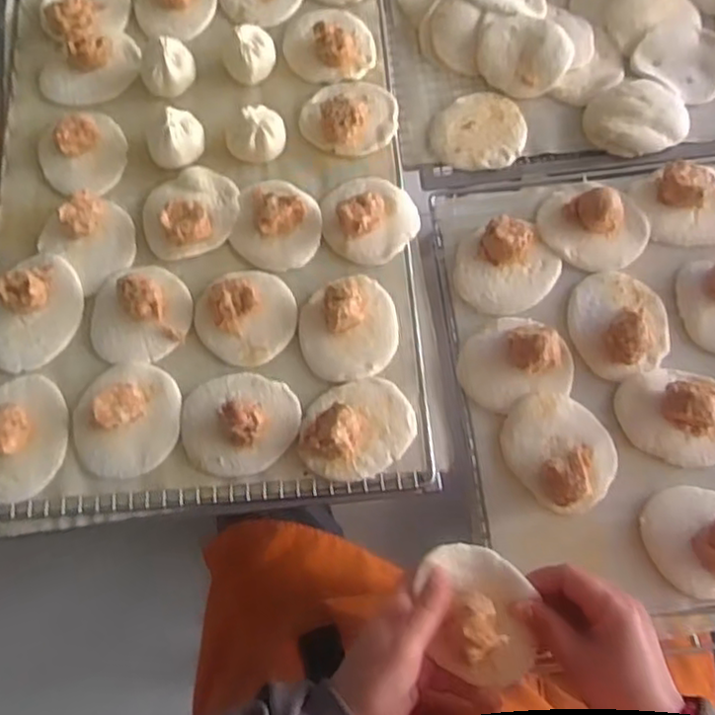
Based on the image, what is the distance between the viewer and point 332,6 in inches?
28.88

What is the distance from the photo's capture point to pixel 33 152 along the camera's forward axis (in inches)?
26.89

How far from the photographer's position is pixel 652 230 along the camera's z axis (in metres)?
0.64

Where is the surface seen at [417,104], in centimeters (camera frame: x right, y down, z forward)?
(6.1, -26.0, 70.2)

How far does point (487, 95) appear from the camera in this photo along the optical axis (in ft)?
2.30

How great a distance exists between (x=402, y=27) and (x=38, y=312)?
18.42 inches

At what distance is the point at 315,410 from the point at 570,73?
0.44 m

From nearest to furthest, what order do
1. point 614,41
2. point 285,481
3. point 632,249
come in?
1. point 285,481
2. point 632,249
3. point 614,41

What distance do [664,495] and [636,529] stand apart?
37mm

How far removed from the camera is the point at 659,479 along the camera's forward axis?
1.866 feet

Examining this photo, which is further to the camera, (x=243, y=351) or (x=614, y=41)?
(x=614, y=41)

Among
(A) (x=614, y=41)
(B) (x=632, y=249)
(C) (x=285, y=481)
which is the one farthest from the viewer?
(A) (x=614, y=41)

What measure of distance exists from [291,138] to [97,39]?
227 mm

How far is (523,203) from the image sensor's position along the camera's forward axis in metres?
0.67

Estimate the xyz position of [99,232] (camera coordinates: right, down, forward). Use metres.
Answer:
(-0.247, -0.119, 0.654)

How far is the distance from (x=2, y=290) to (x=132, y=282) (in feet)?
0.39

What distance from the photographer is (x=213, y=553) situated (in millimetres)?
756

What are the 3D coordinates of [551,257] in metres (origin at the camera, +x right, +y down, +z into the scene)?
(0.180, -0.093, 0.635)

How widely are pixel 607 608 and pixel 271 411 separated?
0.972ft

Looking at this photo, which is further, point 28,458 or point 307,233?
point 307,233

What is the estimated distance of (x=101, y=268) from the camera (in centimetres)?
64.4

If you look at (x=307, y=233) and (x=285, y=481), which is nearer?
(x=285, y=481)

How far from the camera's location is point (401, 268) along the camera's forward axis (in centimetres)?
63.1
